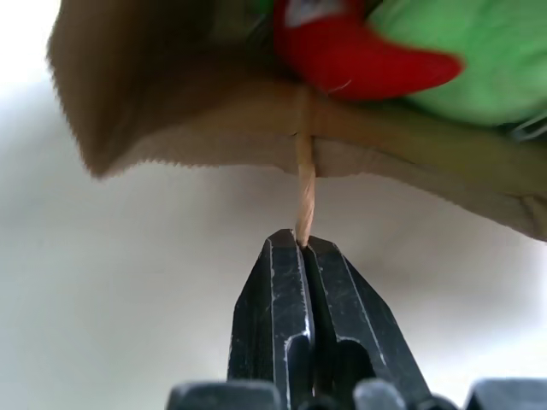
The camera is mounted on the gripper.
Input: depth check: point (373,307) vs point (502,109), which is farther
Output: I think point (502,109).
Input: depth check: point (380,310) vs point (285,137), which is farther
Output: I think point (285,137).
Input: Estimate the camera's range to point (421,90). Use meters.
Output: Around 0.110 metres.
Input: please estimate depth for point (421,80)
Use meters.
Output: Its depth is about 0.107 metres.
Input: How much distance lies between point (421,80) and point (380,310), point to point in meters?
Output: They're about 0.078 metres apart.
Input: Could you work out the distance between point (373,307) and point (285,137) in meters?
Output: Estimated: 0.058 metres.
